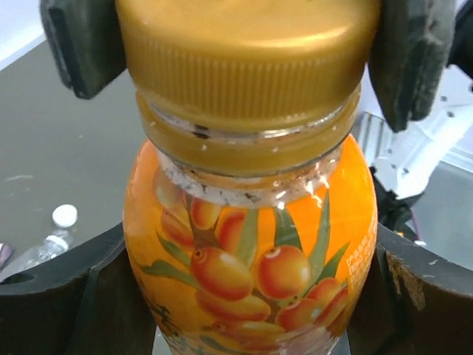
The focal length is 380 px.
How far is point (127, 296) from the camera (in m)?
0.092
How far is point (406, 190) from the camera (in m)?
0.516
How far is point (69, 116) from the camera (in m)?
0.702
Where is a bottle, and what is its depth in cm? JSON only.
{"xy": [248, 20], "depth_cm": 4.8}
